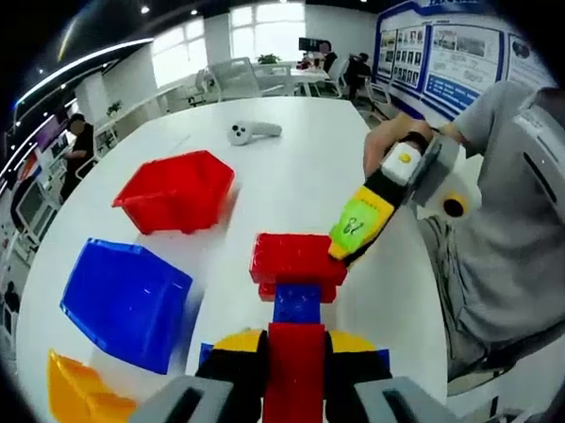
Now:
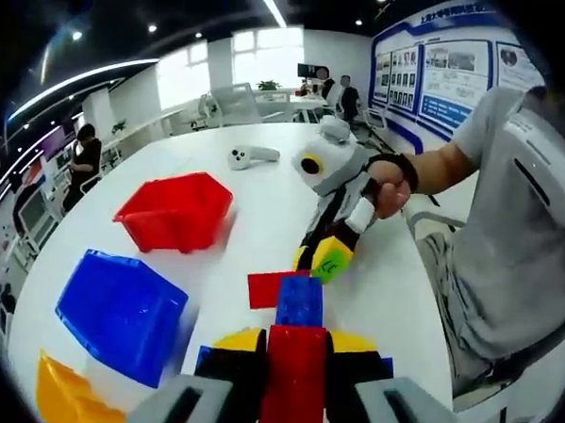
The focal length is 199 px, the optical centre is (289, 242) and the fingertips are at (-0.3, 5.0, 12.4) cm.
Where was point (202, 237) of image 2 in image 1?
[204, 217]
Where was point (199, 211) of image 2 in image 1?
[200, 190]
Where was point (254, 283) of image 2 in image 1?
[258, 263]
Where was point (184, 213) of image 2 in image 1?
[185, 193]
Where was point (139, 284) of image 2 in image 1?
[142, 271]
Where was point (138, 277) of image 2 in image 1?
[141, 264]
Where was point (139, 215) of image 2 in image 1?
[138, 198]
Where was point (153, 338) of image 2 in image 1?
[159, 325]
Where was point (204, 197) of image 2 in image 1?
[205, 176]
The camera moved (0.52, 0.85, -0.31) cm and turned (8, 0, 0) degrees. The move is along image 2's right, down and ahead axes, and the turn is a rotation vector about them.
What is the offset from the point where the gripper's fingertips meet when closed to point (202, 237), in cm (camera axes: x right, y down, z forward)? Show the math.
In image 1: (204, 217)
Lens distortion: small
Corrected for the turn = (204, 217) rotated by (-8, 0, 0) degrees = (205, 245)
Disparity in y = 245 - 237 = 8 px, too small to triangulate
Depth by eye ≈ 26.1 cm
Right of the camera ≈ -12.2 cm
Down from the camera ≈ -0.7 cm
From the fingertips = (right, down, depth) - fingertips = (-12.2, -0.7, 26.1) - (-0.3, 5.0, 12.4) = (-11.9, -5.7, 13.7) cm
Would closing now pinch that exact spot? no
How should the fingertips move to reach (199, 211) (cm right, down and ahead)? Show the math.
In image 1: (200, 190)
Lens distortion: small
Corrected for the turn = (200, 190) rotated by (-8, 0, 0) degrees = (202, 219)
Disparity in y = 219 - 211 = 8 px, too small to triangulate
Depth by eye ≈ 24.3 cm
Right of the camera ≈ -11.9 cm
Down from the camera ≈ -4.1 cm
From the fingertips = (right, down, depth) - fingertips = (-11.9, -4.1, 24.3) - (-0.3, 5.0, 12.4) = (-11.6, -9.1, 11.9) cm
Would closing now pinch that exact spot? no
